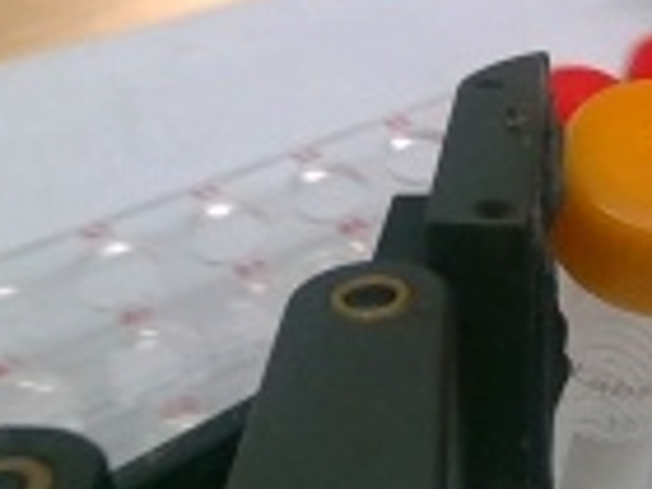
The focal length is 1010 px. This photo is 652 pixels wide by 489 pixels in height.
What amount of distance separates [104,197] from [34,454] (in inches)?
10.63

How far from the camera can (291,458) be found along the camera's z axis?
0.061 meters

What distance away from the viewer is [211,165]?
339 millimetres

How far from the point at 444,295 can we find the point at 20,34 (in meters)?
0.374

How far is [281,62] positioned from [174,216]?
14.9 centimetres

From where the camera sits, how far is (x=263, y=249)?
22.7 cm

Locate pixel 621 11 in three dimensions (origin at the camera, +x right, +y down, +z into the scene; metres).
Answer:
(0.116, -0.092, 0.382)

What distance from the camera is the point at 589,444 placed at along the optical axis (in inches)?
5.31

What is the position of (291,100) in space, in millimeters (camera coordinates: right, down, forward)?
(-11, -50, 358)

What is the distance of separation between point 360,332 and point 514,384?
0.65 inches

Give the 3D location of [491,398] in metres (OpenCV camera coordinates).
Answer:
(0.013, 0.012, 0.081)

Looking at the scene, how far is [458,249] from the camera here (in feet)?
0.255

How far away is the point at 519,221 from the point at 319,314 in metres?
0.016

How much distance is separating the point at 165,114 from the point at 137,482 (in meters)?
0.290

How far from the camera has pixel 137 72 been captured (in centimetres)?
36.9

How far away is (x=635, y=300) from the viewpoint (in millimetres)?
94

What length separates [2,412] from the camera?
205 mm

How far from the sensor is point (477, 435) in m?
0.082
